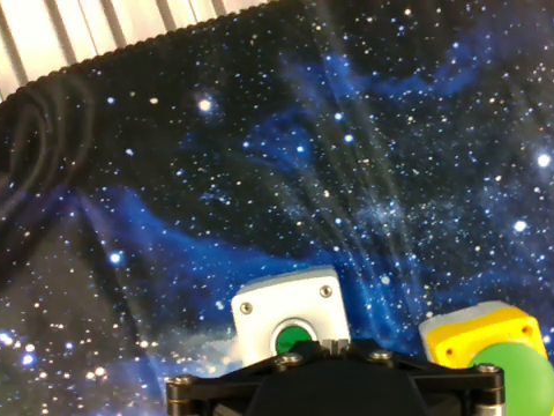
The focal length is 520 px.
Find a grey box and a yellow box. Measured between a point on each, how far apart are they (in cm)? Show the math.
Grey box: at (286, 311), depth ≈ 34.1 cm
Yellow box: at (481, 329), depth ≈ 33.4 cm
Difference in the image plane ≈ 12.6 cm
Depth difference = 34.1 - 33.4 = 0.7 cm
Straight-line distance = √(difference in the image plane² + depth difference²) = √(12.6² + 0.7²) = 12.6 cm
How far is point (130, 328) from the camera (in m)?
0.411
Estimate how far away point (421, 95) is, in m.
0.400
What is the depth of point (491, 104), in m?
0.402
